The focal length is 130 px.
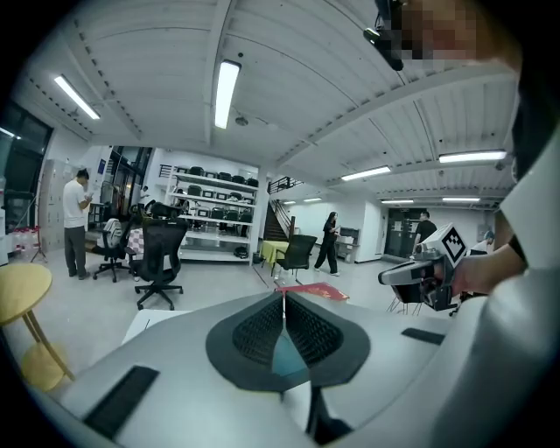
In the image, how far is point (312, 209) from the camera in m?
5.692

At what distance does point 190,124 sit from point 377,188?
5.812 metres

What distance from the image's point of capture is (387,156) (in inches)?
88.35

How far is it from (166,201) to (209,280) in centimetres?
174.6

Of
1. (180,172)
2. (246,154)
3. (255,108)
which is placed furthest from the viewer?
(246,154)

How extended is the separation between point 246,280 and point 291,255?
97.5 centimetres

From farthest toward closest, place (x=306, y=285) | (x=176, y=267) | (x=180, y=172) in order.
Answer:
(x=180, y=172) → (x=176, y=267) → (x=306, y=285)

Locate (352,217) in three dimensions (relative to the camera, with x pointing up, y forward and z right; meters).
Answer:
(0.327, 4.755, 2.712)

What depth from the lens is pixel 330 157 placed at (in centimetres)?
295.4

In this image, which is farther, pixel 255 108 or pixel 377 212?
pixel 377 212

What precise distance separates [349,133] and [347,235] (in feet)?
12.471

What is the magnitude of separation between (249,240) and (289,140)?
2462mm

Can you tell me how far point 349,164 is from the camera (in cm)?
303.2

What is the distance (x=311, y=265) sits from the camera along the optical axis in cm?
365.2

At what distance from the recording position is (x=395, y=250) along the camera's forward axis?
4.878 metres

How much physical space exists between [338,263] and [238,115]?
4.716m

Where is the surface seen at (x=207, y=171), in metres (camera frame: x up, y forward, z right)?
(1.187, 2.569, -1.625)

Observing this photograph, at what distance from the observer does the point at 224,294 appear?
5.574 feet

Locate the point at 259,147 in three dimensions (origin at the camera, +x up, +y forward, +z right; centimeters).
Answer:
(191.1, 291.9, -54.5)

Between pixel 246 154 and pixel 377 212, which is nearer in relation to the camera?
pixel 246 154

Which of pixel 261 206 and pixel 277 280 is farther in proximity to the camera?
pixel 261 206

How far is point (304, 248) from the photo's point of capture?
2.161 meters

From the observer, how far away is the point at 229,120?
77.41 inches
